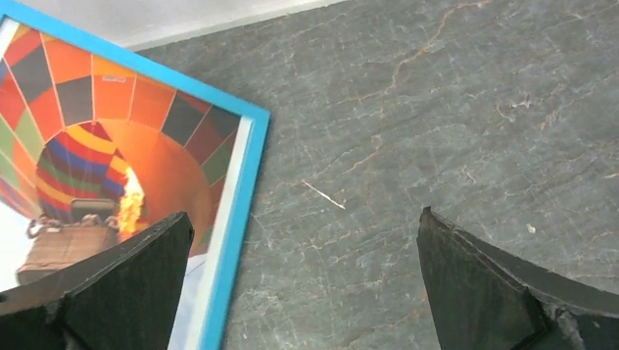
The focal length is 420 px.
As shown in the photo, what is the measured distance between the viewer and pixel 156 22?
2.379 ft

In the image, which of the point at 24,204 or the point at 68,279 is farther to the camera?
the point at 24,204

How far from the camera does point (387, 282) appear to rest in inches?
18.04

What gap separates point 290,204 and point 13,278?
0.296 m

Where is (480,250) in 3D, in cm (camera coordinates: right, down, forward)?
(4.2, 1.8, 10.4)

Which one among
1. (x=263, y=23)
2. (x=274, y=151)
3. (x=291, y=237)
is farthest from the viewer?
(x=263, y=23)

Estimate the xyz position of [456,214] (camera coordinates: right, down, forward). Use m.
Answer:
(0.162, 0.043, 0.465)

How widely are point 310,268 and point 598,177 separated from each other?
0.319 m

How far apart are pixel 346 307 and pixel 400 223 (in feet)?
0.364

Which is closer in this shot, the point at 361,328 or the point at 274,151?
the point at 361,328

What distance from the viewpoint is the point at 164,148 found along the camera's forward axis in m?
0.500

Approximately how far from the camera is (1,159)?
1.342ft

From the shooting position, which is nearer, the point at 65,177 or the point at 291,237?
the point at 65,177

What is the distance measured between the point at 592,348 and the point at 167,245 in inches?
4.06

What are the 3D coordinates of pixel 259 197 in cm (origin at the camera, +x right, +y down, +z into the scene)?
(-6.5, 2.9, 55.0)

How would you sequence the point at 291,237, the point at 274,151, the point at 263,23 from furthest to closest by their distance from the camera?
the point at 263,23 → the point at 274,151 → the point at 291,237

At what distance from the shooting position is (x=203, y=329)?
47.8 centimetres

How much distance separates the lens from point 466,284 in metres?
0.103

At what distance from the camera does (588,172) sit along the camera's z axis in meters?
0.440

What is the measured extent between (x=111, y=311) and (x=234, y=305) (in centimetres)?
43.5

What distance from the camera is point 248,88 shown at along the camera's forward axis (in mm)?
632

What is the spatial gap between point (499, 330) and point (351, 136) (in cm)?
46.5

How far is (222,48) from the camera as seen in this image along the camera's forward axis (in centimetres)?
68.4
